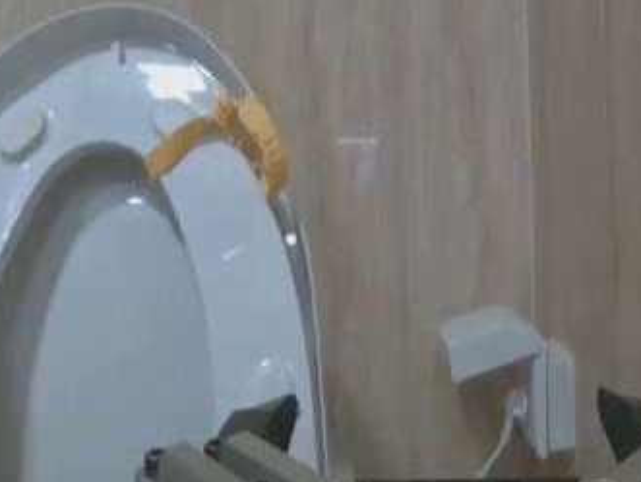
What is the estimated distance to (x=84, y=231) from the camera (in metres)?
0.609

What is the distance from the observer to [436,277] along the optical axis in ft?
2.818

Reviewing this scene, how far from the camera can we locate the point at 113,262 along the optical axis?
0.607 meters

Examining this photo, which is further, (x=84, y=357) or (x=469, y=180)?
(x=469, y=180)

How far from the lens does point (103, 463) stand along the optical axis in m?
0.592

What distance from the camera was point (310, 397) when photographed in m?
0.511

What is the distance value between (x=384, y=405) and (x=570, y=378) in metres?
0.262

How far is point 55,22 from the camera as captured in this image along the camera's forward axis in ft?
2.018

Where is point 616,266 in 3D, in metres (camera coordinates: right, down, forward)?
(0.301, 0.019, 0.598)

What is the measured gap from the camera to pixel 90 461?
59.2cm

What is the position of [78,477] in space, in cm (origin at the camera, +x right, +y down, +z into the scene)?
(-20.7, 15.4, 59.1)

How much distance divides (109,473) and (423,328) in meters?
0.428

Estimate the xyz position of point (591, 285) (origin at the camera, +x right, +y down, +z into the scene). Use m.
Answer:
(0.303, 0.038, 0.663)

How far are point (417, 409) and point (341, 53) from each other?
0.381m

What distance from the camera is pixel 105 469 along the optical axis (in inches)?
23.29

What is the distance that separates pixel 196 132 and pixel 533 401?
461 mm

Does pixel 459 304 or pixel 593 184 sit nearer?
pixel 593 184

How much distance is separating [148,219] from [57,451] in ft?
0.555

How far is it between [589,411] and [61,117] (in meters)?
0.587

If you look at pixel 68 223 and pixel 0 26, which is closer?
pixel 68 223

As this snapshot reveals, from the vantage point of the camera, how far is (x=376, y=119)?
0.853 m
